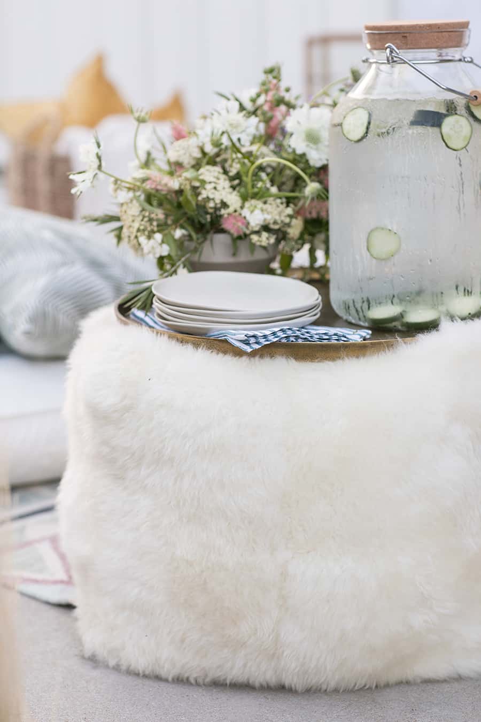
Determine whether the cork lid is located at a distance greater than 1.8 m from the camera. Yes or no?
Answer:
no
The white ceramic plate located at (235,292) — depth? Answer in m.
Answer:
1.44 m
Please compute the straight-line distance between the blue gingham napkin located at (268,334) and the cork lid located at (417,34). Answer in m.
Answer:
0.37 m
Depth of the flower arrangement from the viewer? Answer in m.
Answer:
1.51 m
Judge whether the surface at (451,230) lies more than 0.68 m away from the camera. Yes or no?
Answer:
yes
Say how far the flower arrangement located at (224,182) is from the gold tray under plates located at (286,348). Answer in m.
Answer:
0.27 m
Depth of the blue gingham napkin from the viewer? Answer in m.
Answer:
1.34 m
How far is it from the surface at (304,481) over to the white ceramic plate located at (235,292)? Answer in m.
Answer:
0.25 m
